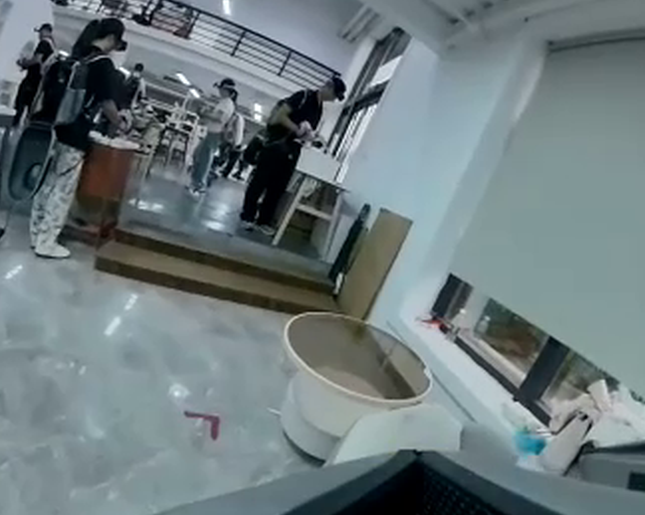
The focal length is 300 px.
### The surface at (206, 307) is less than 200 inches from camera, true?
yes

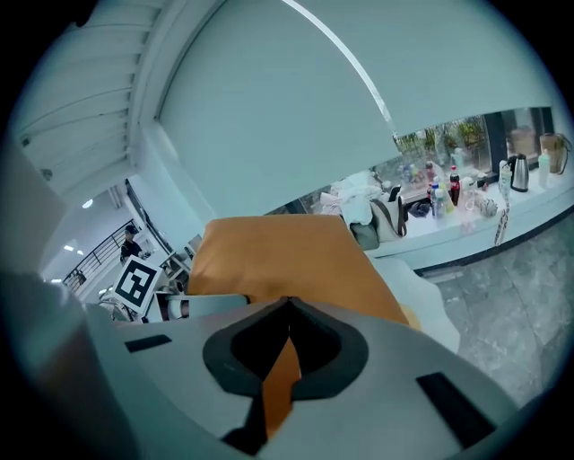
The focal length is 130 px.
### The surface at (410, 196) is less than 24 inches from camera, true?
no

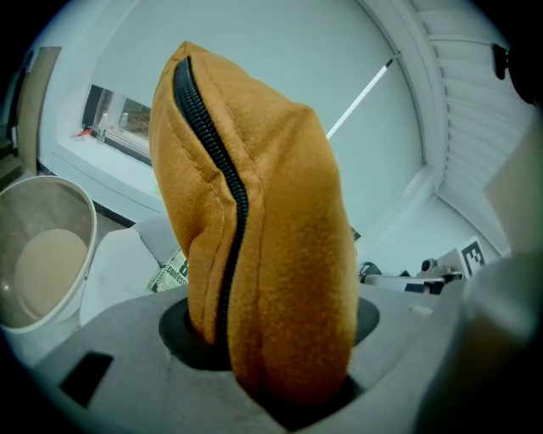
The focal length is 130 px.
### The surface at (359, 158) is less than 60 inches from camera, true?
yes

